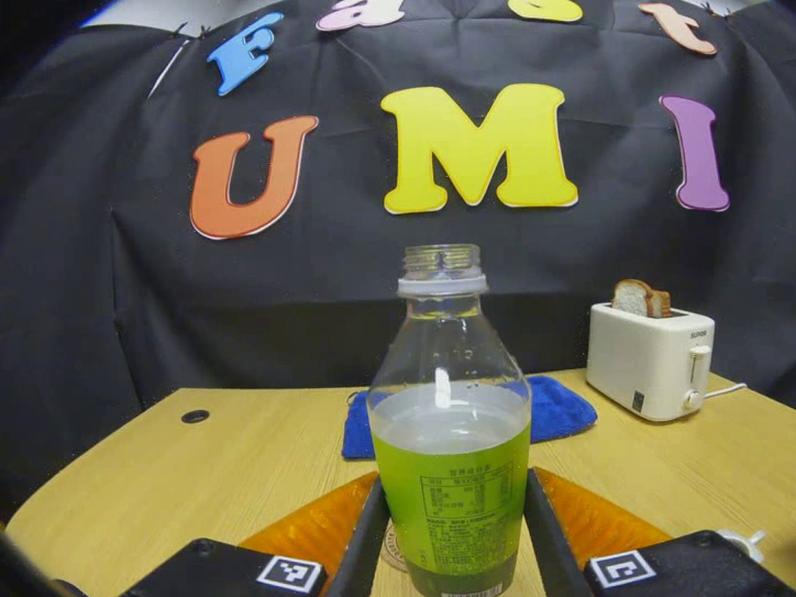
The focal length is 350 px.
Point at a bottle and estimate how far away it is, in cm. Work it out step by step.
Position in the image: (448, 395)
Edges: (371, 424), (529, 424)
Span in pixels = 529 − 371 = 158 px
True span ≈ 4.9 cm
Distance from the camera = focal length × true span ÷ span in pixels = 350 × 4.9 ÷ 158 = 10.9 cm
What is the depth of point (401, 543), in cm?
11.7
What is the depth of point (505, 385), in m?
0.105
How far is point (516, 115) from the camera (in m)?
0.506
